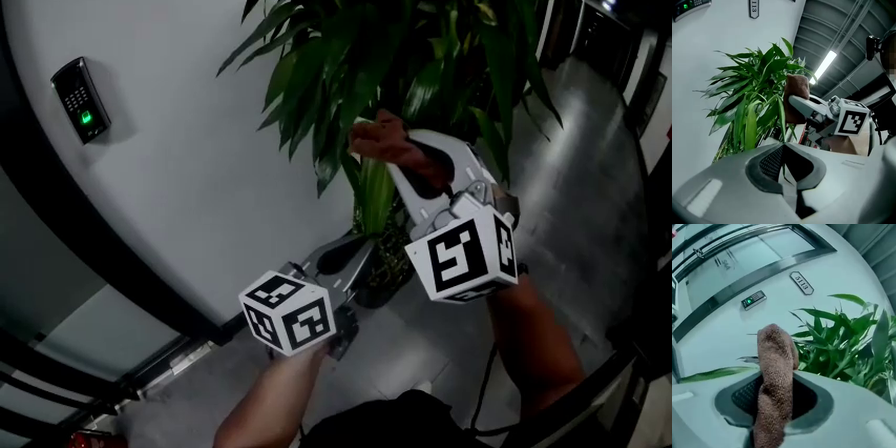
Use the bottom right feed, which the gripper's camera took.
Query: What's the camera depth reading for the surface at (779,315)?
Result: about 634mm
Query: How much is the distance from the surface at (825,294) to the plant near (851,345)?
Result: about 626mm
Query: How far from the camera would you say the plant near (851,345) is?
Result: about 240mm
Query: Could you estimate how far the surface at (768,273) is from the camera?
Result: about 642mm
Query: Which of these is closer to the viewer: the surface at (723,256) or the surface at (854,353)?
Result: the surface at (854,353)
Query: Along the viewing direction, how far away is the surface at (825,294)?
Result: about 692mm
